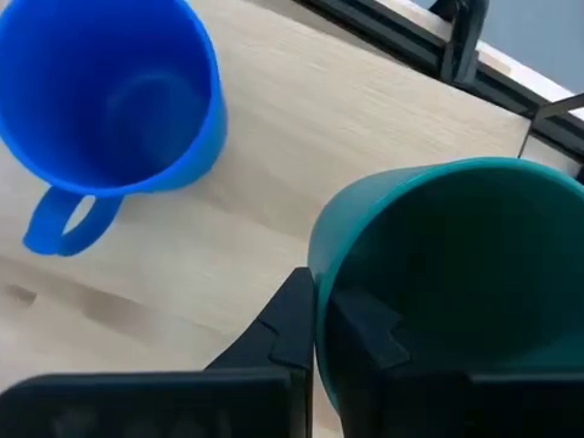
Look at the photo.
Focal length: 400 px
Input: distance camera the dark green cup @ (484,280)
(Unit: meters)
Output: 0.139
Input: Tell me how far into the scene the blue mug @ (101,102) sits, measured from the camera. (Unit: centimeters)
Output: 22.8
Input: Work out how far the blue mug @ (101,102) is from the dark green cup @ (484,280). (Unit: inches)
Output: 8.6
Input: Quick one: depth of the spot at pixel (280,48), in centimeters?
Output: 24.4
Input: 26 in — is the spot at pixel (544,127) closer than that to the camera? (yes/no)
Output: yes
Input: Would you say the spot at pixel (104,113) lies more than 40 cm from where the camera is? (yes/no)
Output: no
